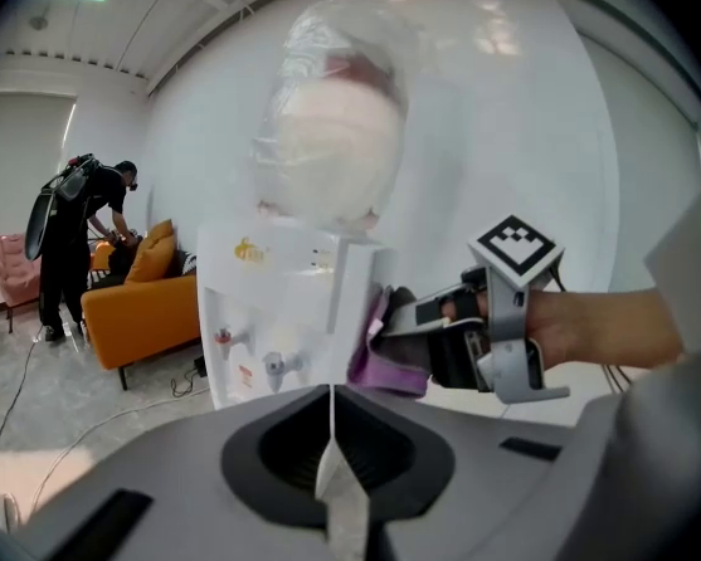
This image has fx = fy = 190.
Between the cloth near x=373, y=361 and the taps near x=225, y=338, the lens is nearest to the cloth.
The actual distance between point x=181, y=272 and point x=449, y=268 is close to 1.467 meters.
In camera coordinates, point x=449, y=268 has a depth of 0.556 meters.
